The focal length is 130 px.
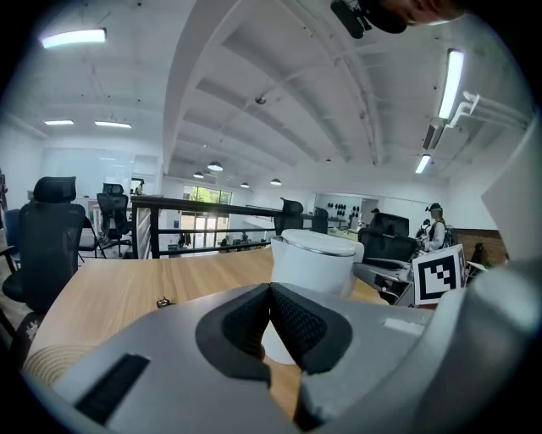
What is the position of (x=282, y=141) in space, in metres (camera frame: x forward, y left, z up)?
(4.448, -0.459, 2.881)

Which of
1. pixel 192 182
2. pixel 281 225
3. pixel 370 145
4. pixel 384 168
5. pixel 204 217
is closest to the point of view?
pixel 281 225

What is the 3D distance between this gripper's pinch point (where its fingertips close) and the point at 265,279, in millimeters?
457

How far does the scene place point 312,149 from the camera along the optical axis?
188.47 inches

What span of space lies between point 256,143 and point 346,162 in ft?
12.658

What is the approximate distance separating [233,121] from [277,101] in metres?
2.027

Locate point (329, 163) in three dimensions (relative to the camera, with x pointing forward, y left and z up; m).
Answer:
(5.187, -2.660, 2.401)

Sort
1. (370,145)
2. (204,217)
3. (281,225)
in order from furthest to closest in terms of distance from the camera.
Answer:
(204,217) > (370,145) > (281,225)

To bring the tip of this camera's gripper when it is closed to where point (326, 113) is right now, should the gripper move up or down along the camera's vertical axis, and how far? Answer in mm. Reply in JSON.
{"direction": "up", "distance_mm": 2678}

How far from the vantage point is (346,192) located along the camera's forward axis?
4.869m

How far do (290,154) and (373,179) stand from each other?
366.3 centimetres

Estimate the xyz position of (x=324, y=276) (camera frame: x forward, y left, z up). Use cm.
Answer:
(16.4, -7.7, -8.5)

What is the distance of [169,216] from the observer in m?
5.789

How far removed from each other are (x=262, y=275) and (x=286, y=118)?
13.506ft

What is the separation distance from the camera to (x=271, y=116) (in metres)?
3.196

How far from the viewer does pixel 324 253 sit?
160 millimetres

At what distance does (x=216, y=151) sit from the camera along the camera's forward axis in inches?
200.02

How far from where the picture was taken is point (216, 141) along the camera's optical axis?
4.579 meters

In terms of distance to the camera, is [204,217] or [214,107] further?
[204,217]

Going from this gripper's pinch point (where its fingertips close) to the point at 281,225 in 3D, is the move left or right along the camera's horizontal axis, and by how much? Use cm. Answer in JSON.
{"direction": "right", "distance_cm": 10.4}

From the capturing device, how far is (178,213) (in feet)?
19.991

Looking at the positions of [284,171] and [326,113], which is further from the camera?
[284,171]

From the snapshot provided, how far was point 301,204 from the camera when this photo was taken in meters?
1.469

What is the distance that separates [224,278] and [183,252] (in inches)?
30.98

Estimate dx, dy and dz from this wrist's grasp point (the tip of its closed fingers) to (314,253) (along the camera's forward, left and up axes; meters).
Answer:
(0.053, -0.051, 0.004)

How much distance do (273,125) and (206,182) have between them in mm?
4513

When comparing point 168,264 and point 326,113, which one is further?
point 326,113
